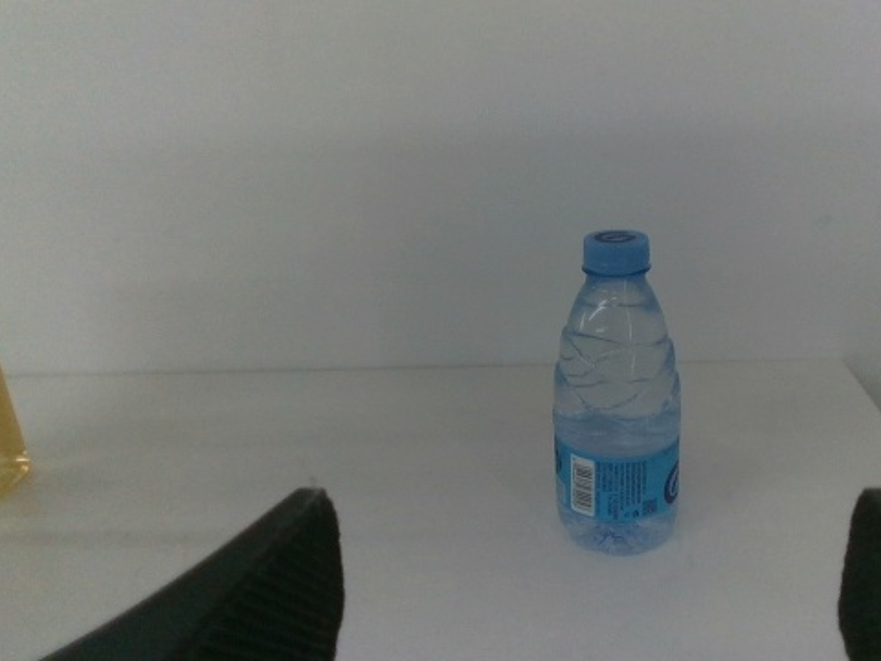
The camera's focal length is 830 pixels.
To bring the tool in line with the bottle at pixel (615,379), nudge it right.
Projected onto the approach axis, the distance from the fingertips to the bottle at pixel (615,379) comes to 261 mm.
